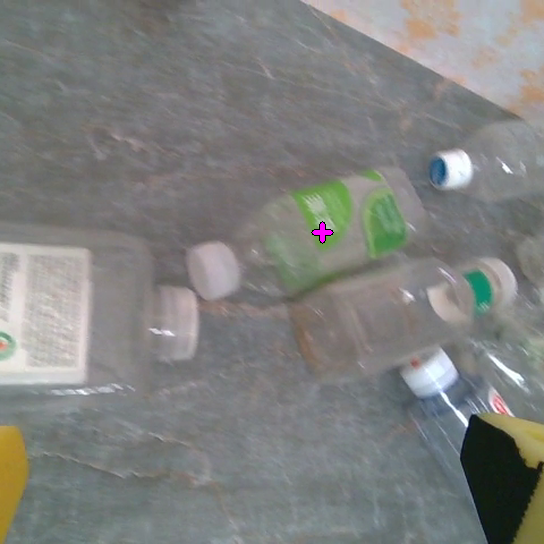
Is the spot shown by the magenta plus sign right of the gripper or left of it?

Right

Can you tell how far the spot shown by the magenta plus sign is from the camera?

About 26 centimeters

